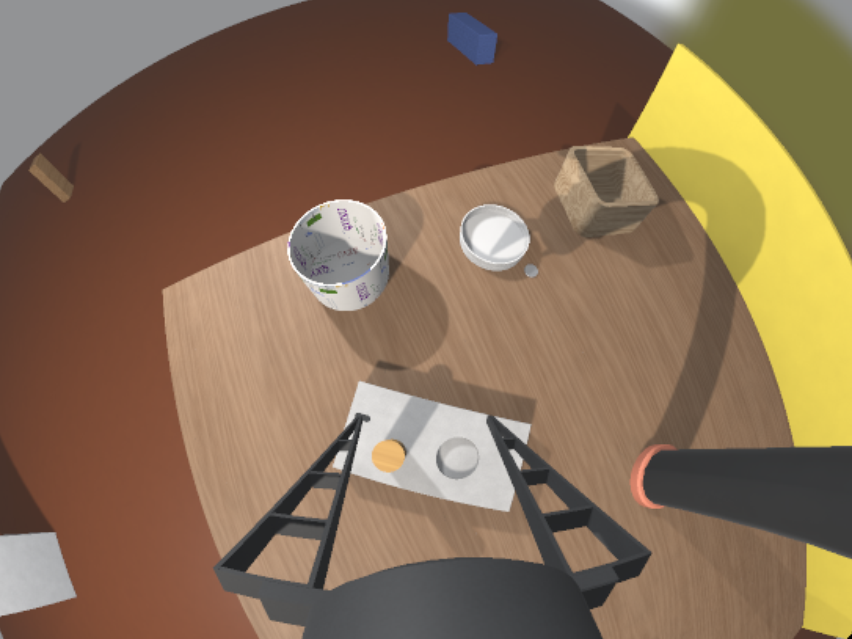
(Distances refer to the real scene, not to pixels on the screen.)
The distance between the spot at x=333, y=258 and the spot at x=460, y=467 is 31.7 centimetres.
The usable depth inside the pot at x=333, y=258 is 8.4 centimetres.
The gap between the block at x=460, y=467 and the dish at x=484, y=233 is 19.2 centimetres.
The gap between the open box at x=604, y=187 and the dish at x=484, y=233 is 9.0 centimetres.
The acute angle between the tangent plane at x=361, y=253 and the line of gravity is 90°.
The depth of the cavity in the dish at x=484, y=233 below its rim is 1.6 centimetres.
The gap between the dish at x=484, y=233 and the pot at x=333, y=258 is 10.3 centimetres.
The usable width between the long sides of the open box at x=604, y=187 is 10.3 centimetres.
